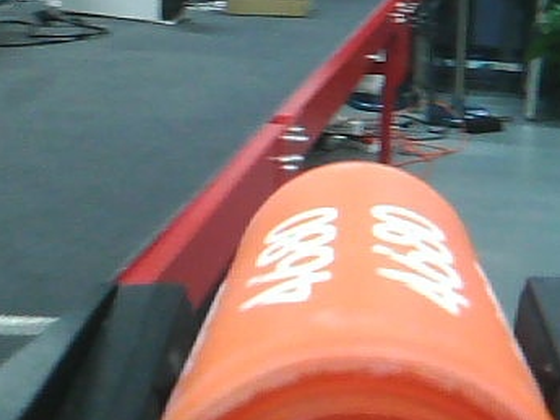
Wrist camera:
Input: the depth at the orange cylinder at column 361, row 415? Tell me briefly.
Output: That's 3.5 inches.
